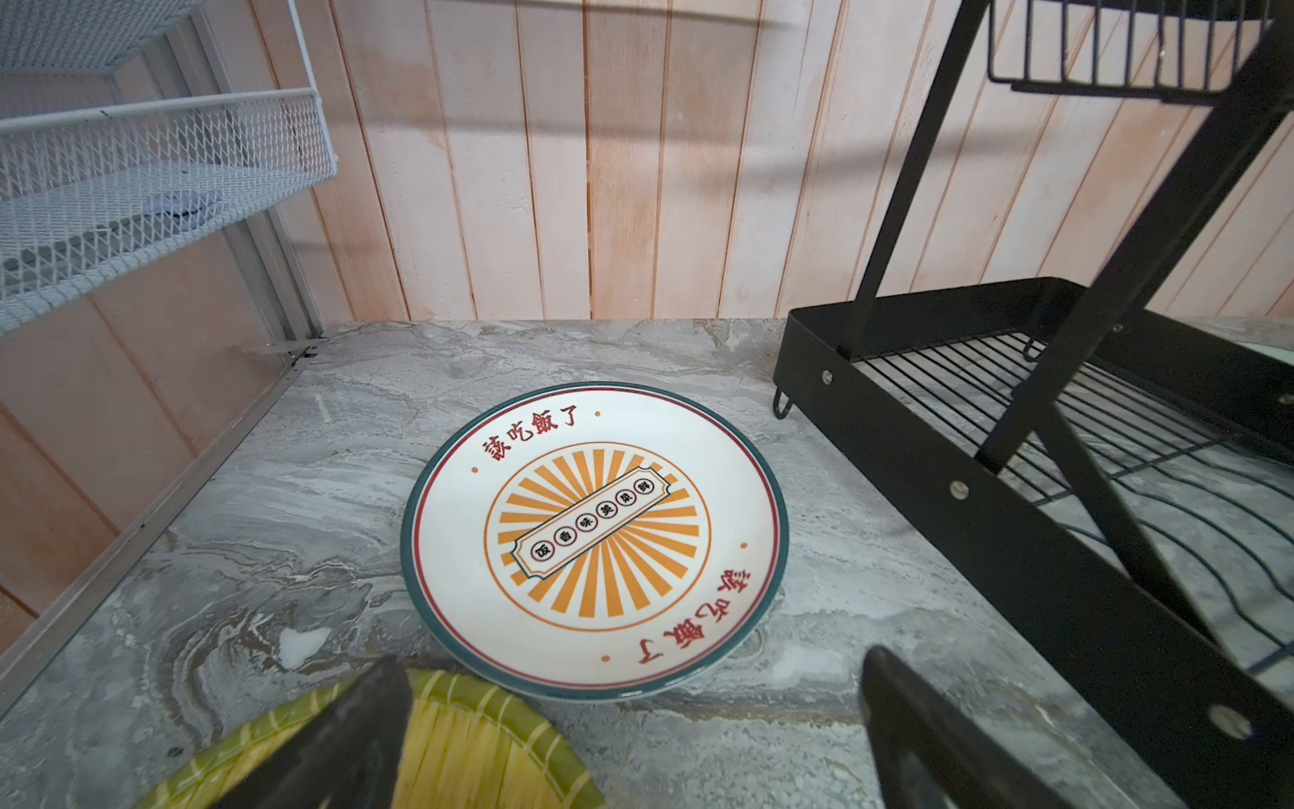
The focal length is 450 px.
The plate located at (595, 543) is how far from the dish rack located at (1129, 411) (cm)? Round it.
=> 42 cm.
